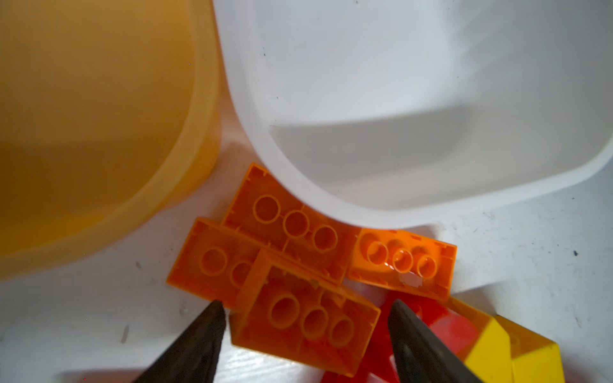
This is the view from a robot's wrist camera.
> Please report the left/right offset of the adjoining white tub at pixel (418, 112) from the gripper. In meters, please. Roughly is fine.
0.08 meters to the right.
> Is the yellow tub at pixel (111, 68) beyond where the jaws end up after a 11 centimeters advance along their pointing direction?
No.
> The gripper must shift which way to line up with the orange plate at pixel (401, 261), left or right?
Right.
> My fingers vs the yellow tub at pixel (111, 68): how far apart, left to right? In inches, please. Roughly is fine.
4 inches to the left.
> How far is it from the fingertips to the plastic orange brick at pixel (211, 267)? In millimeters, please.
About 46 millimeters.
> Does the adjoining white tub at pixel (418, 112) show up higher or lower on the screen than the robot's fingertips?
Higher.
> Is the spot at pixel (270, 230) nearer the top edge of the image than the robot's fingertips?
Yes.
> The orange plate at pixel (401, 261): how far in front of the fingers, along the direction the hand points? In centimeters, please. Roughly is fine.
About 3 centimeters.
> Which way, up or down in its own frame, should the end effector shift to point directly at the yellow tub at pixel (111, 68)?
Up.
